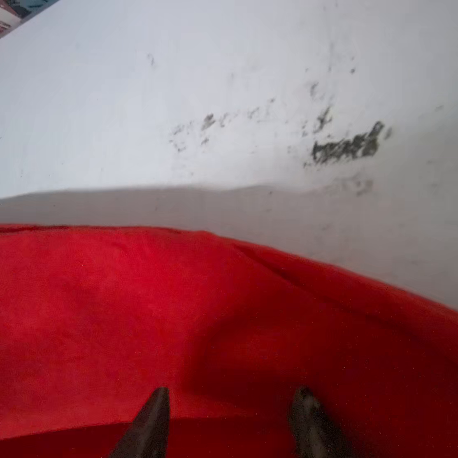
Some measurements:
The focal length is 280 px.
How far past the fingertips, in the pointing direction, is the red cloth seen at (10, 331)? Roughly 4.9 cm.
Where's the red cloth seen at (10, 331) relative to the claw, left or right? Left.
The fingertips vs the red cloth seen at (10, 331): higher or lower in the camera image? Lower.
